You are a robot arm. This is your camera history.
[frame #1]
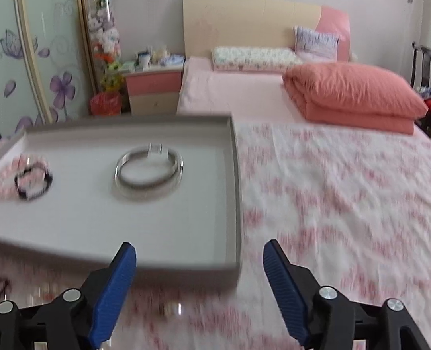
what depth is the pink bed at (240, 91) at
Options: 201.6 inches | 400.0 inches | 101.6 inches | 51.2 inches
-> 51.2 inches
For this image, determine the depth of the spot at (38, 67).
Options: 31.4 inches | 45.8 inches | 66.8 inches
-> 45.8 inches
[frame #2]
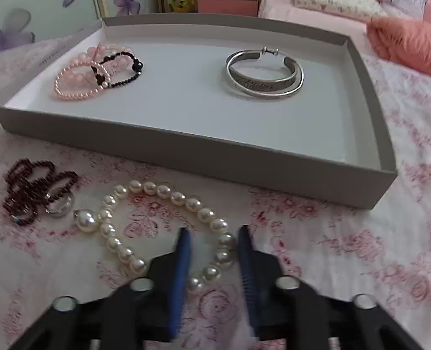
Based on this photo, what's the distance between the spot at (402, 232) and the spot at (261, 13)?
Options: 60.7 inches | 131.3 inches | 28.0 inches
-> 60.7 inches
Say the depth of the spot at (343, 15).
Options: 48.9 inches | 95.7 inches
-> 48.9 inches
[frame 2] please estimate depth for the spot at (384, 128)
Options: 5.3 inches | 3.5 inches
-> 5.3 inches
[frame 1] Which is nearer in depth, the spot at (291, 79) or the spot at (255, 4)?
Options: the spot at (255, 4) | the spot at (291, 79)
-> the spot at (291, 79)
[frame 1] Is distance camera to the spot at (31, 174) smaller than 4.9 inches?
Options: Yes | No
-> No
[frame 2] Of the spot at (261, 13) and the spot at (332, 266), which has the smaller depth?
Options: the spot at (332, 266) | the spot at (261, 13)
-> the spot at (332, 266)
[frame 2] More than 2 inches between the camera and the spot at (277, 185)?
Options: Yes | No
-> Yes
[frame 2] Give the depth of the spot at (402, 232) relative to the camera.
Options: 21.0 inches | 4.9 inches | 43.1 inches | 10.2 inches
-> 4.9 inches
